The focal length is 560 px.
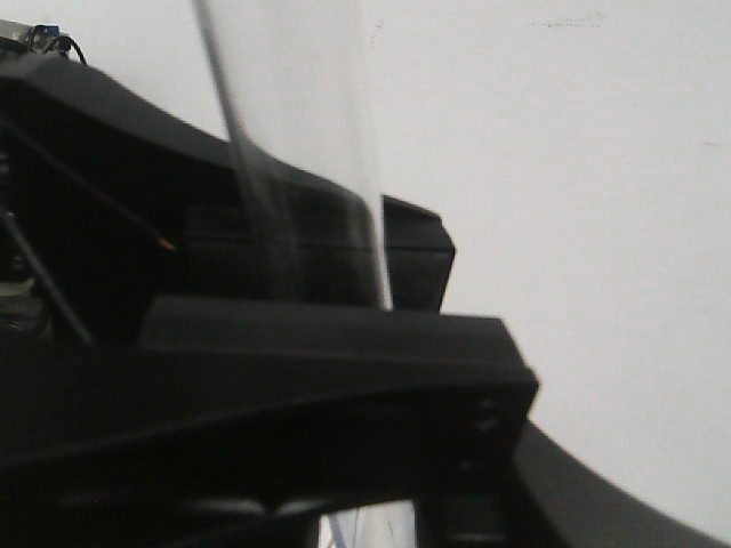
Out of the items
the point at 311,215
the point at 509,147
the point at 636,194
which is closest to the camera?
the point at 311,215

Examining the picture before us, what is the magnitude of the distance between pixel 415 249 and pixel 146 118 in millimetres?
57

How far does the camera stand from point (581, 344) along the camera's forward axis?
65.4 cm

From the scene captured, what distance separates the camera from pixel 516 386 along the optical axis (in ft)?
0.223

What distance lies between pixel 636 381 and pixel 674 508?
0.141m

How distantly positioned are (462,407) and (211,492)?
3.1cm

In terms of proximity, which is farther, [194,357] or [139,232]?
[139,232]

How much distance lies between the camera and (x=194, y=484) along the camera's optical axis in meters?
0.062

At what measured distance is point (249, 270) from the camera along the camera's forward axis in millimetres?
102

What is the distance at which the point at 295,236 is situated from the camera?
0.100 meters

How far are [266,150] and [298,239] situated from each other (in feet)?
0.054

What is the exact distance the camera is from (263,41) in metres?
0.176

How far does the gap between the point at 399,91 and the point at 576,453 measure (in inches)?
19.62

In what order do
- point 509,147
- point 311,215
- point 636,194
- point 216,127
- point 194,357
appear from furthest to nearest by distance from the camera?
1. point 509,147
2. point 636,194
3. point 216,127
4. point 311,215
5. point 194,357

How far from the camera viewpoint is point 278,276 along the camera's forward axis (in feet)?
0.332

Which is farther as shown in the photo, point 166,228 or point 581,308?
point 581,308

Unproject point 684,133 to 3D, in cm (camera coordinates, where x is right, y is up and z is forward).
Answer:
(32.4, 12.8, 58.2)

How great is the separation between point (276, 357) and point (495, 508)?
0.128ft

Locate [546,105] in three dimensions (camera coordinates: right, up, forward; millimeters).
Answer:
(205, 175, 650)

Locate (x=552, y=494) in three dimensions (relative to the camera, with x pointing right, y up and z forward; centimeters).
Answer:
(2.2, -2.9, 6.9)

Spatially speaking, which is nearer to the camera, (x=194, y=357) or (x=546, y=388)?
(x=194, y=357)

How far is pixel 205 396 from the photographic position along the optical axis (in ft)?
0.193

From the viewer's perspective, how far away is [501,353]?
7.1 cm
